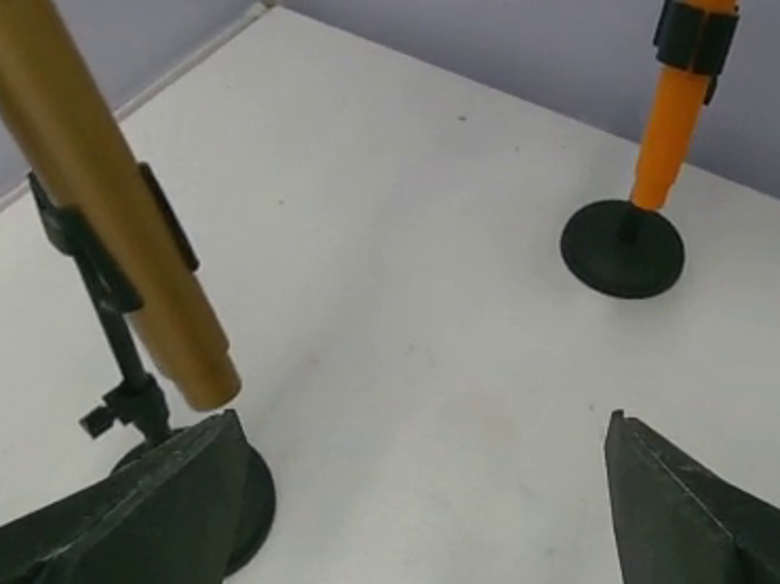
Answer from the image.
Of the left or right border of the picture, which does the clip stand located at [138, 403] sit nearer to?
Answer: Left.
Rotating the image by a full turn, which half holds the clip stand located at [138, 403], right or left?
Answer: Left.
